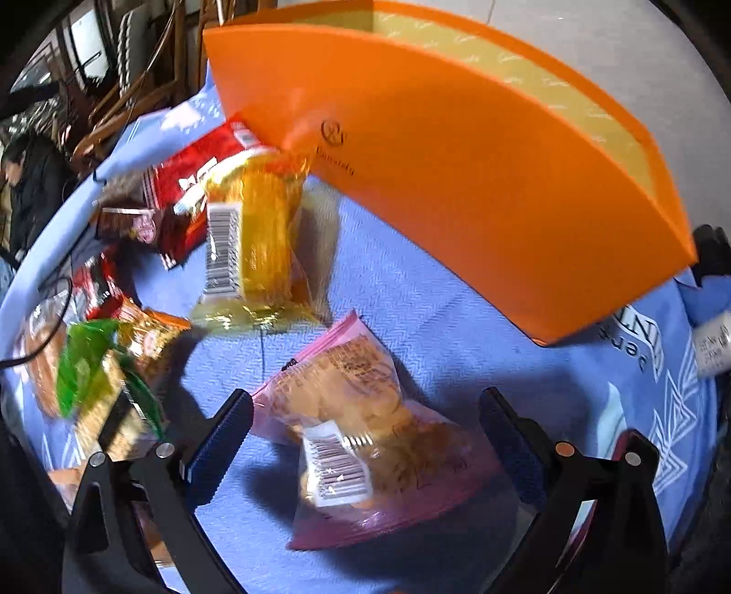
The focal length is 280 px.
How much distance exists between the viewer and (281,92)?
0.430 feet

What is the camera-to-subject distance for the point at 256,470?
0.121 m

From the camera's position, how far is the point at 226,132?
0.521ft

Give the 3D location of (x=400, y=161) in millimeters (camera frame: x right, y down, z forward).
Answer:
(16, -74, 124)

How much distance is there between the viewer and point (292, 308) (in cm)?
13.9

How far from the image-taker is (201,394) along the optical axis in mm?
133

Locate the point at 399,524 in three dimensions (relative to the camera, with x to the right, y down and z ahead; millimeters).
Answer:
(12, 76, 79)

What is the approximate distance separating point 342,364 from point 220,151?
0.168m

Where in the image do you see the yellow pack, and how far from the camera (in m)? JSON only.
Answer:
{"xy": [256, 247], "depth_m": 0.121}

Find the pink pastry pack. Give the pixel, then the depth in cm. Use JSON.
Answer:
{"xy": [361, 411], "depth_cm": 10.1}

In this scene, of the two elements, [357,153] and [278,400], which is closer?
[278,400]

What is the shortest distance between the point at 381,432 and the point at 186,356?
121 mm

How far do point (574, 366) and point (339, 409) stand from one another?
15.5cm

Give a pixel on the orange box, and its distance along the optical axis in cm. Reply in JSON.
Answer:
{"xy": [480, 183], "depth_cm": 10.3}

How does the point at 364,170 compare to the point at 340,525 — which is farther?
the point at 364,170

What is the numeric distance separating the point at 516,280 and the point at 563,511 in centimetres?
11.3

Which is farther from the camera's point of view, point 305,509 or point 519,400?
point 519,400

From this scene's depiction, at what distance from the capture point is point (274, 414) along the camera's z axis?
0.357 ft

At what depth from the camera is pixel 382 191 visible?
153 mm

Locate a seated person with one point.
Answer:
[28, 183]

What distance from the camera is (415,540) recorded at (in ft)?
0.359
